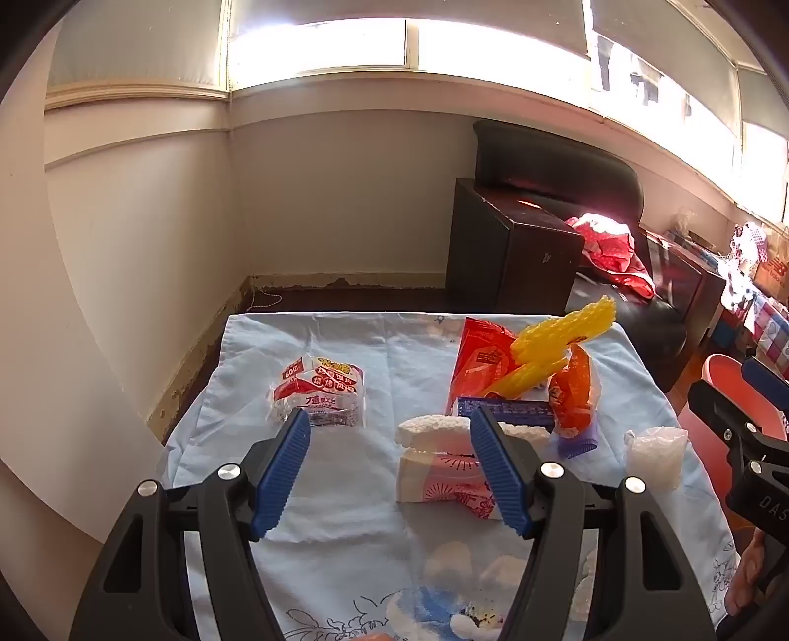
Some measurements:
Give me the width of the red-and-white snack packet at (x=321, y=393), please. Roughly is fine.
I'd put it at 7 cm.
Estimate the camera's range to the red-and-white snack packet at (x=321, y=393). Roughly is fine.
Around 23 cm.
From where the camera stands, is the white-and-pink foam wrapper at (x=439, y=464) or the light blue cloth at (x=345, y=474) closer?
That would be the white-and-pink foam wrapper.
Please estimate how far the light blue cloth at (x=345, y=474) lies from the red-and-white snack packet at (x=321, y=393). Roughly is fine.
My estimate is 7 cm.
